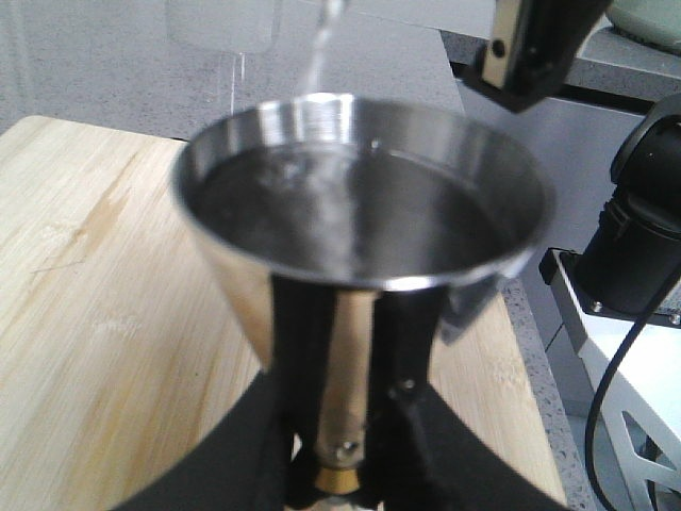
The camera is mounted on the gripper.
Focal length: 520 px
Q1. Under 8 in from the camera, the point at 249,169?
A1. Yes.

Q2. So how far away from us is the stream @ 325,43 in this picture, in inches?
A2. Looks like 21.8 in.

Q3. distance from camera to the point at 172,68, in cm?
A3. It's 45.9 cm away.

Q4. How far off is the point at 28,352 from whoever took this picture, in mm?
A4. I'd say 191 mm.

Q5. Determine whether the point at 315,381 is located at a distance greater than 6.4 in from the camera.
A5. No.

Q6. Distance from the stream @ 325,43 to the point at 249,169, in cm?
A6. About 46.2 cm, straight-line.

